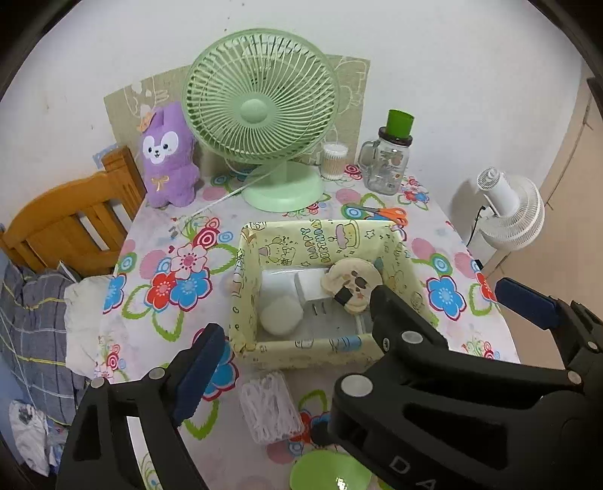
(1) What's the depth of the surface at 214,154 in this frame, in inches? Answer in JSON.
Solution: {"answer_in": 18.7}
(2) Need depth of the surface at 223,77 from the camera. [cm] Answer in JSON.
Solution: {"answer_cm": 20.0}
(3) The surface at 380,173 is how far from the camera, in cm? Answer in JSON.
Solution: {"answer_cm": 44.1}
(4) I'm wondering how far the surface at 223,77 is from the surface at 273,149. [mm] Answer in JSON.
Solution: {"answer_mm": 129}
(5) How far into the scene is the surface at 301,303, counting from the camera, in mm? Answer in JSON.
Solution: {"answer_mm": 301}
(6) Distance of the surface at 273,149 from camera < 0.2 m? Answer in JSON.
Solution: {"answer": false}
